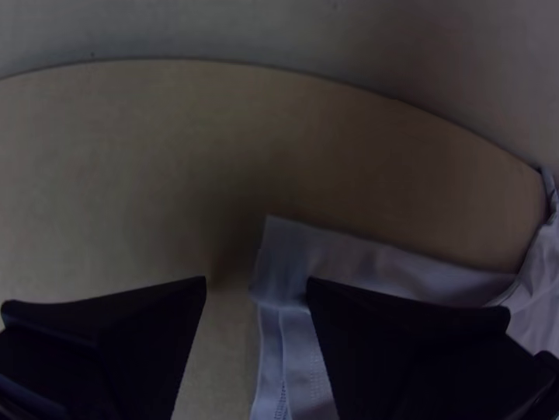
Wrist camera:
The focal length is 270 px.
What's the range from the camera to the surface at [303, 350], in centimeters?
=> Roughly 12.0cm from the viewpoint.
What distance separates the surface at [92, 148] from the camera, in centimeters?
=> Close to 12.4cm.
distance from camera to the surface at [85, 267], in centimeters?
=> The depth is 10.7cm.
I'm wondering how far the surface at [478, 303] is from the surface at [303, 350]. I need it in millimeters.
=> The distance is about 149mm.
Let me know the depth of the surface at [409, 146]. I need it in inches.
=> Roughly 7.0in.
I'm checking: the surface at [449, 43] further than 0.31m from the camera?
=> no
